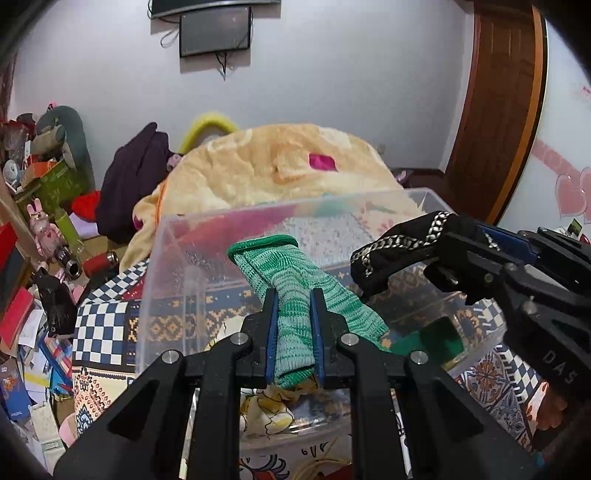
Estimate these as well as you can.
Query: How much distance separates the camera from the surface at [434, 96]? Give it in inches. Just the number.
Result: 55
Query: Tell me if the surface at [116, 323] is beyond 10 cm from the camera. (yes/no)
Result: Yes.
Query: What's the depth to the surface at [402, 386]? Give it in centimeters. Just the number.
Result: 6
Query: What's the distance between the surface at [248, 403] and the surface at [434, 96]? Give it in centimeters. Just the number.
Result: 222
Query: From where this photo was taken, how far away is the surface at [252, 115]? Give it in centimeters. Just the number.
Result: 125
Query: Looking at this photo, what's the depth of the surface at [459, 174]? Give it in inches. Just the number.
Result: 68
